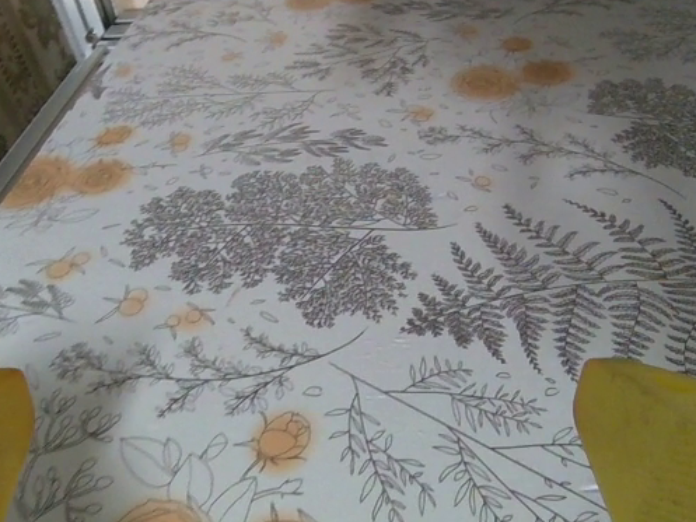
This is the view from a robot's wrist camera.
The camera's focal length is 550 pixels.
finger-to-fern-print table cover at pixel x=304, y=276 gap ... 15 cm
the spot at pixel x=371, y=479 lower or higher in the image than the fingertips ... lower
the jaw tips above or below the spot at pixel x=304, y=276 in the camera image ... below
